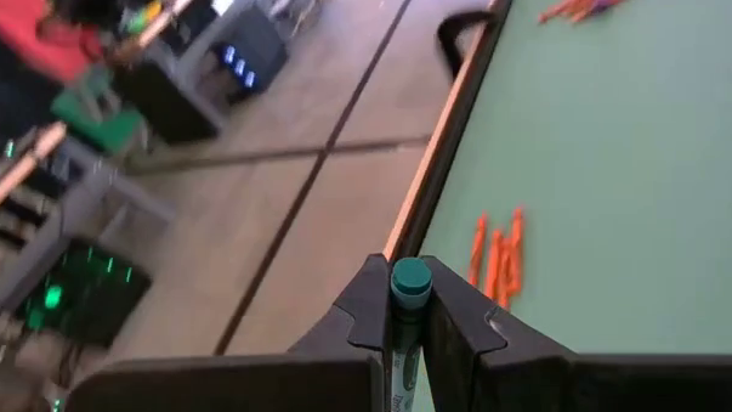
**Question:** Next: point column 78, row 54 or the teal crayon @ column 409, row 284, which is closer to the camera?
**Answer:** The teal crayon @ column 409, row 284

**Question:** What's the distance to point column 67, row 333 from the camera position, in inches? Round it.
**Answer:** 77 in

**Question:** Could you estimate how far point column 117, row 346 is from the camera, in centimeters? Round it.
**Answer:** 196 cm

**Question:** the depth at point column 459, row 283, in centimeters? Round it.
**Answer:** 9 cm

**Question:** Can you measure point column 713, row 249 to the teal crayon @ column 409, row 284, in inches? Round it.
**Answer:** 11 in

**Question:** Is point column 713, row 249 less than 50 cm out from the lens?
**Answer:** Yes

